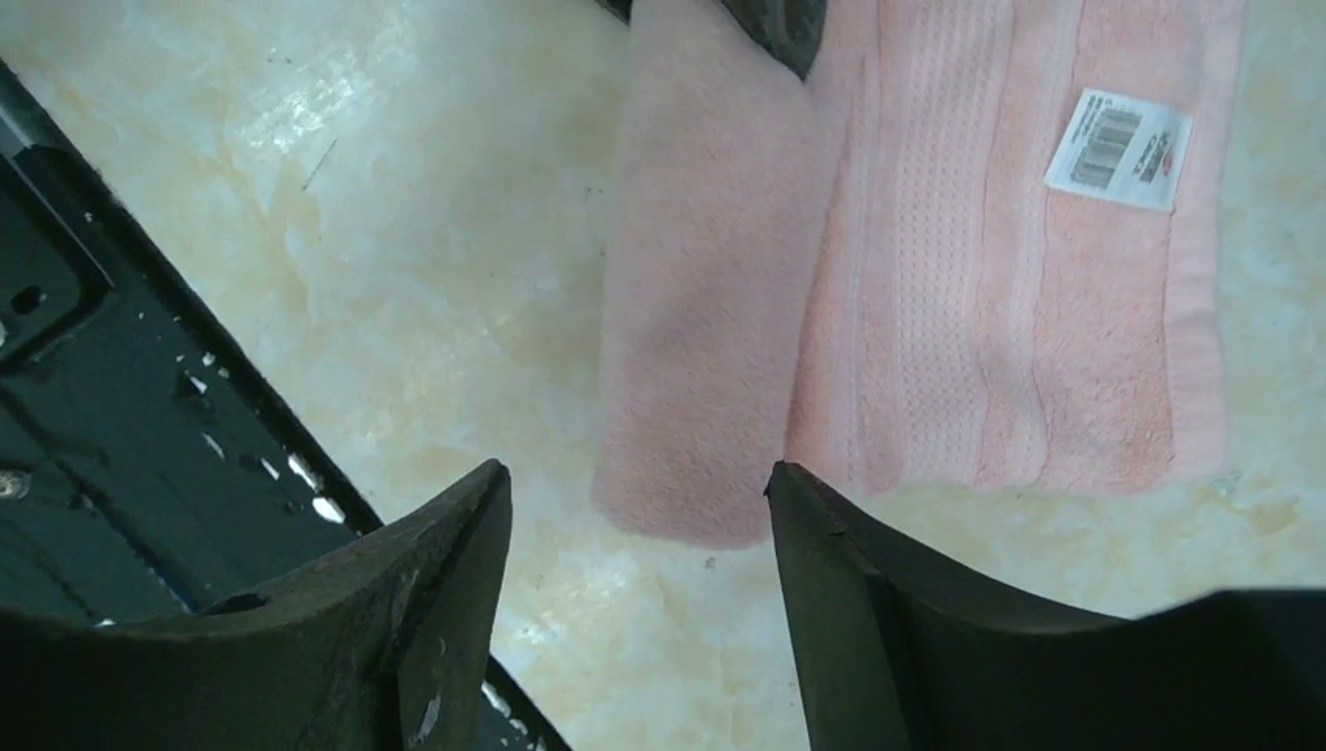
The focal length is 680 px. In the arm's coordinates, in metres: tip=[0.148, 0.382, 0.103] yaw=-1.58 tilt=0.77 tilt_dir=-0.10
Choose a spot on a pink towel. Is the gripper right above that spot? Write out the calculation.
Pink towel: pixel (895, 316)
Spot straight below the gripper: (634, 436)
Error right in the picture ≈ 0.087 m
Error up in the picture ≈ 0.035 m
Picture right, in the arm's axes = (cos(yaw), sin(yaw)) = (cos(-1.58), sin(-1.58)) = (-0.009, -1.000)
Picture up, in the arm's axes = (-sin(yaw), cos(yaw)) = (1.000, -0.009)
Move = error right × picture right + error up × picture up = 0.087 × (-0.009, -1.000) + 0.035 × (1.000, -0.009) = (0.034, -0.087) m
Goal = tip + move = (0.148, 0.382) + (0.034, -0.087) = (0.182, 0.295) m
Length of the move = √(0.034² + (-0.087)²) = 0.093 m
Lined up (within 0.02 m)? 0.093 ≥ 0.02, so no
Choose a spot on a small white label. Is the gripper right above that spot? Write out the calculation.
Small white label: pixel (1120, 152)
Spot straight below the gripper: (634, 436)
Error right in the picture ≈ 0.160 m
Error up in the picture ≈ 0.089 m
Picture right, in the arm's axes = (cos(yaw), sin(yaw)) = (cos(-1.58), sin(-1.58)) = (-0.009, -1.000)
Picture up, in the arm's axes = (-sin(yaw), cos(yaw)) = (1.000, -0.009)
Move = error right × picture right + error up × picture up = 0.160 × (-0.009, -1.000) + 0.089 × (1.000, -0.009) = (0.088, -0.161) m
Goal = tip + move = (0.148, 0.382) + (0.088, -0.161) = (0.236, 0.221) m
Length of the move = √(0.088² + (-0.161)²) = 0.183 m
Lined up (within 0.02 m)? 0.183 ≥ 0.02, so no
